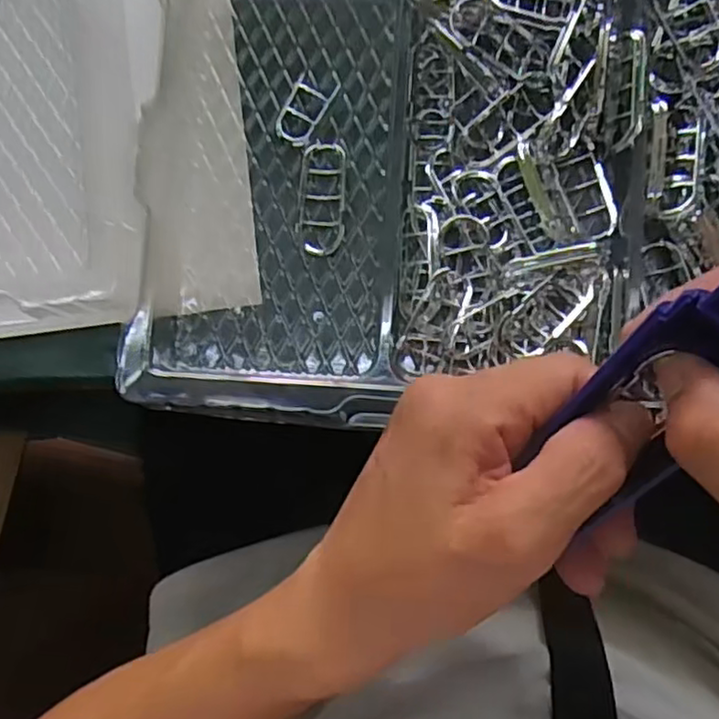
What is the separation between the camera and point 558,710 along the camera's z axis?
28.1 centimetres

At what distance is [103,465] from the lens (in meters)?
0.640

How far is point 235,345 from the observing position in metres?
0.320

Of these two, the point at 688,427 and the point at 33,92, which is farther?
the point at 33,92

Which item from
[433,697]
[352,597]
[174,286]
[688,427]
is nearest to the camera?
[688,427]

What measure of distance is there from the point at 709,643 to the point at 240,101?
392 millimetres

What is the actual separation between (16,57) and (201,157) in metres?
0.115

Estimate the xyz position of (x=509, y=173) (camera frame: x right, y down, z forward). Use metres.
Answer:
(0.068, -0.085, 0.306)

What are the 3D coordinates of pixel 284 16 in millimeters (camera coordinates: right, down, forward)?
(-37, -169, 331)

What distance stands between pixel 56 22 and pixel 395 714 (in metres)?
0.368

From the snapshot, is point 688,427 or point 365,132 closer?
point 688,427

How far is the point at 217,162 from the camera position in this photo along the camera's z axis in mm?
328

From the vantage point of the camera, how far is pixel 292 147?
32.6 cm

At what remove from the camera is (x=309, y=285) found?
32.2 centimetres

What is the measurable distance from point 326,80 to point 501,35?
0.278 ft

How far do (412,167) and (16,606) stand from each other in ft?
1.425

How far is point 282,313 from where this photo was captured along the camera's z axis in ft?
1.053

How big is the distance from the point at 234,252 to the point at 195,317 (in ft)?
0.119

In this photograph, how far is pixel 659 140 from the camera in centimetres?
28.8

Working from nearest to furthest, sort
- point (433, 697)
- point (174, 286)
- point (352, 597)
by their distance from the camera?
point (352, 597) → point (433, 697) → point (174, 286)

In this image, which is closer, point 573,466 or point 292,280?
point 573,466

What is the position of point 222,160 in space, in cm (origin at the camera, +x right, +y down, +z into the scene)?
(-6.7, -9.7, 32.8)

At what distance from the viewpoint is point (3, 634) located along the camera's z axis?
0.489m
